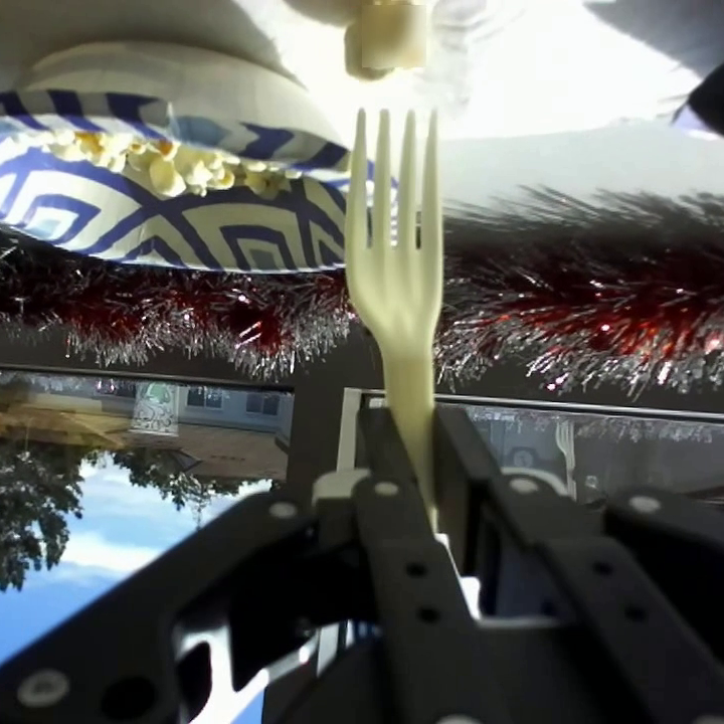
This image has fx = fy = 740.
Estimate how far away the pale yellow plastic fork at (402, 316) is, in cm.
16.9
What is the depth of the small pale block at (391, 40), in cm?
17.8
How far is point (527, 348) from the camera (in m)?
0.38
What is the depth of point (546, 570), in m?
0.10
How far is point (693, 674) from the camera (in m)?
0.08
